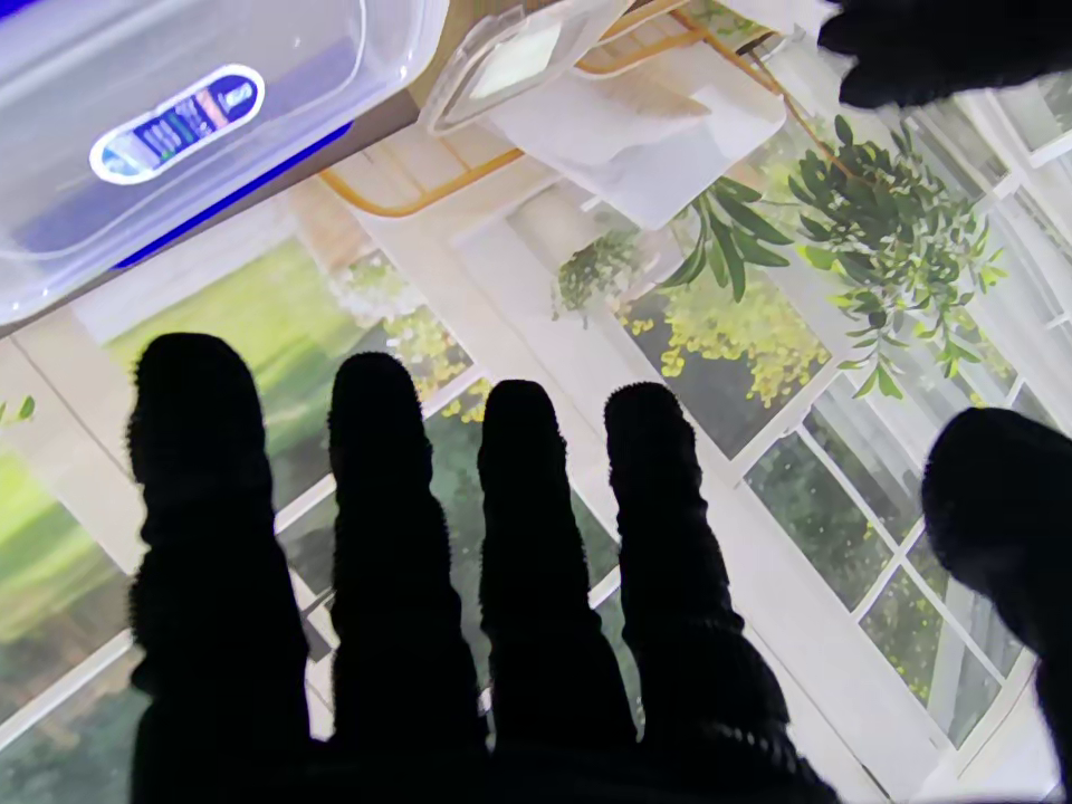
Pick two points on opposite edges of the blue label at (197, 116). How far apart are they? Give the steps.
Actual size ≈ 5.7 cm
Endpoints: (97, 173), (263, 80)
Apparent size = √((263 - 97)² + (173 - 80)²) = 190 px
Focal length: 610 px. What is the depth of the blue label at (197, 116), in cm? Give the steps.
Depth = focal length · actual size / apparent size = 610 · 5.7 / 190 = 18.3 cm
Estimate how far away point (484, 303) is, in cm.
55.1
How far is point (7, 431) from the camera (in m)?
0.433
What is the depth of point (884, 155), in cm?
76.4
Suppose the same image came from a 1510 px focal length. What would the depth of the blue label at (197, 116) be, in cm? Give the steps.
Depth = focal length · actual size / apparent size = 1510 · 5.7 / 190 = 45.3 cm
